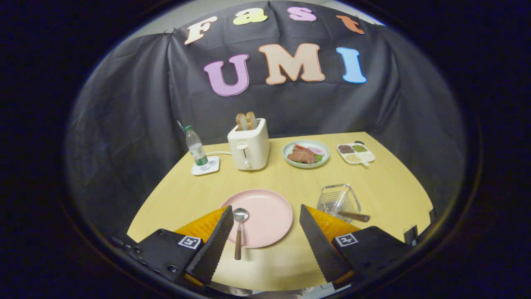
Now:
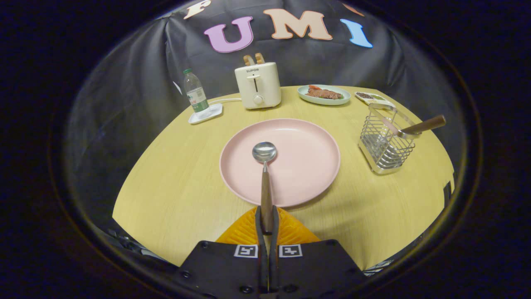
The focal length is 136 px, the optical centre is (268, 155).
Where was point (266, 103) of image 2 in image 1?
[253, 167]
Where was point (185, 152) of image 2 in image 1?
[190, 202]
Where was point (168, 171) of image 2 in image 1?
[178, 215]
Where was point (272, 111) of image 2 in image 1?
[258, 173]
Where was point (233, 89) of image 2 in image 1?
hidden
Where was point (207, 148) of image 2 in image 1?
[207, 203]
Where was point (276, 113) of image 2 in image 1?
[261, 175]
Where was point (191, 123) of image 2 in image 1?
[193, 174]
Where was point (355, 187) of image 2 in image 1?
[301, 243]
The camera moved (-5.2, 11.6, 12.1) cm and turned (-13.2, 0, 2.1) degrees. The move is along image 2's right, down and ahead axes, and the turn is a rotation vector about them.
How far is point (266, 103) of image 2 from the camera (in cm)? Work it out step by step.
Match in image 1: (253, 167)
Lens distortion: too large to triangulate
Depth by eye ~ 39.0 cm
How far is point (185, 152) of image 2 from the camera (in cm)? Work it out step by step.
Match in image 1: (190, 202)
Lens distortion: too large to triangulate
Depth by eye ~ 31.2 cm
